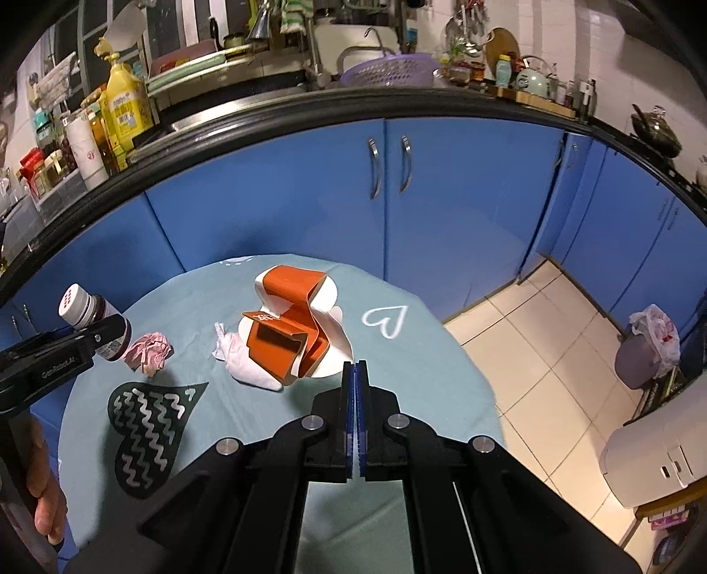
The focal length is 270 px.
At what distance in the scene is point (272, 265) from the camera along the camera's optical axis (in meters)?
0.357

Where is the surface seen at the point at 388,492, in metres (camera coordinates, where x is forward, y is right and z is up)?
(0.173, 0.028, -0.151)

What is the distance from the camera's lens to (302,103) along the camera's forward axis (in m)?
0.312

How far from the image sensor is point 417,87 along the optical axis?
401 mm

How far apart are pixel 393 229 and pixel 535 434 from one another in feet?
2.641

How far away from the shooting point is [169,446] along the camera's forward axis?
19.5 centimetres

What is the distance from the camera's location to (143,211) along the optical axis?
276 millimetres

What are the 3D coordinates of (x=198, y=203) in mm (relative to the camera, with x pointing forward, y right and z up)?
(317, -215, 135)

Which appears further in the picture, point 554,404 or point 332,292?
point 554,404

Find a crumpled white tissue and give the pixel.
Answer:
(248, 367)

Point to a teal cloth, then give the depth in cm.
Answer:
(420, 375), 24.1 cm

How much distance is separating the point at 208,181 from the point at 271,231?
13.3 centimetres

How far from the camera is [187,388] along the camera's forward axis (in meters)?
0.238

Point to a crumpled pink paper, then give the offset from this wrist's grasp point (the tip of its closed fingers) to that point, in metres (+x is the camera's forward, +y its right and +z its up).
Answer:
(148, 351), offset (0.118, -0.239, -0.023)

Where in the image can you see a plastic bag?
(665,335)

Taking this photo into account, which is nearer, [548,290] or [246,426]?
[246,426]

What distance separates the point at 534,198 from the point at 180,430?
105.1 centimetres

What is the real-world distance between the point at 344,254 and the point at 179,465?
1.451 feet

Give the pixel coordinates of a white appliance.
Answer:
(654, 459)

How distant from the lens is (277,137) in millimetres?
311

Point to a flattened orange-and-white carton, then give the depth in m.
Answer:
[287,336], 0.121 m

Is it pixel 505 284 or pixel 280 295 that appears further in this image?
pixel 505 284

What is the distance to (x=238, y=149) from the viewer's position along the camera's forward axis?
0.297 meters
